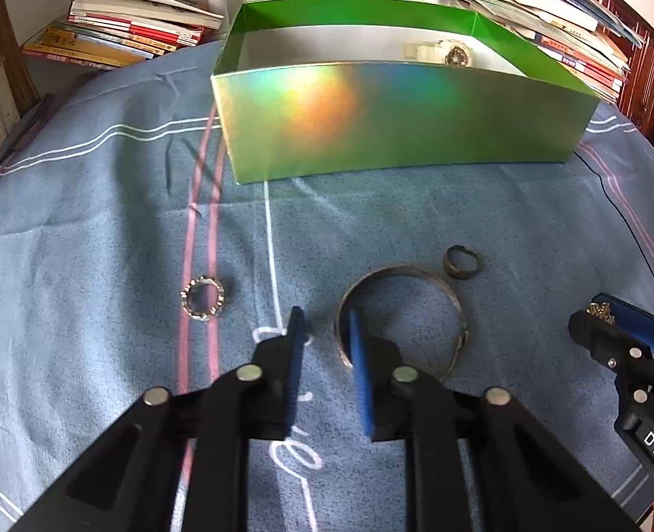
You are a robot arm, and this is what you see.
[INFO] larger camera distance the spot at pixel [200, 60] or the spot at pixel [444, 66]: the spot at pixel [200, 60]
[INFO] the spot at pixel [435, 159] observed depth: 18.0 cm
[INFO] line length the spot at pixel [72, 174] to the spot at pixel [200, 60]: 20.3 cm
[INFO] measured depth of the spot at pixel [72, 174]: 18.7 cm
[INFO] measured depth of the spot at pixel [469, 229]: 16.1 cm
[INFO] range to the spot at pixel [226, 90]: 11.9 cm
